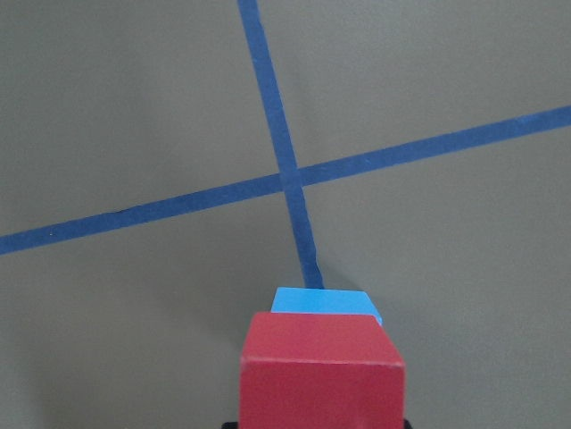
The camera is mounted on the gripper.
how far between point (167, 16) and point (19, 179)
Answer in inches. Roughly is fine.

~5 in

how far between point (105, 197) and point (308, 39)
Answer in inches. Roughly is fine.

~5 in

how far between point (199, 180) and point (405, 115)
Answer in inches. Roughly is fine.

~5 in

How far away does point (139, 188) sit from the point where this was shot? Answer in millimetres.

Around 228 mm.

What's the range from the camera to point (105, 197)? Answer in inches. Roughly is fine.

9 in, roughly.

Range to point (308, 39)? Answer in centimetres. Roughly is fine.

22 cm or so.

